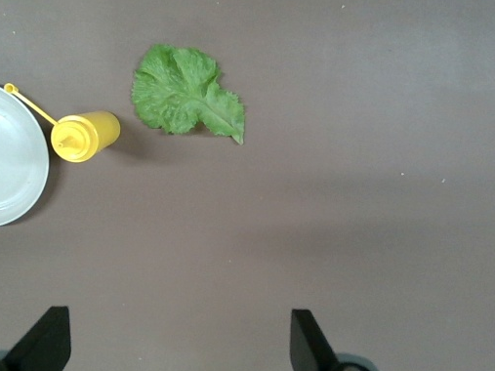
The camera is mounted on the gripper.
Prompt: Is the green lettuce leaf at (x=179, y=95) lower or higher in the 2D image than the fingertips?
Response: Higher.

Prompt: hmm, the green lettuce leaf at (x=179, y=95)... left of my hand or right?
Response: Left.

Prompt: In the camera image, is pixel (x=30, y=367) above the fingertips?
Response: No.

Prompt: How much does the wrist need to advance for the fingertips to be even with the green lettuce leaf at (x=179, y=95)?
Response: 0.355 m.

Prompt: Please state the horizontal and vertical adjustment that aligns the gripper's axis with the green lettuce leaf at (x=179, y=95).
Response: 0.025 m left and 0.132 m up.

